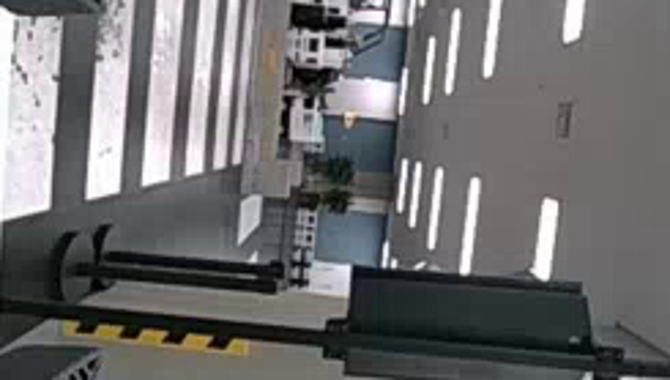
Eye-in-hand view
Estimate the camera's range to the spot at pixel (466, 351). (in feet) It's about 5.5 feet away.
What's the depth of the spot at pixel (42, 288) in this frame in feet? I'd say 7.4 feet.
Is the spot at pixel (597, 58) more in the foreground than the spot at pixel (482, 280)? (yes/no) no
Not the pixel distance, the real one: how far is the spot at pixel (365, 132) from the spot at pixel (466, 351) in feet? Somewhere around 38.6 feet.
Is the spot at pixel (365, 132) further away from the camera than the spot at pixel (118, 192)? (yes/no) yes
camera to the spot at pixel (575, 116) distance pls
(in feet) The spot at pixel (575, 116) sits about 13.8 feet away.
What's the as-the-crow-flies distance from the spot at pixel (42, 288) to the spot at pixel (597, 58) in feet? Roughly 11.6 feet.
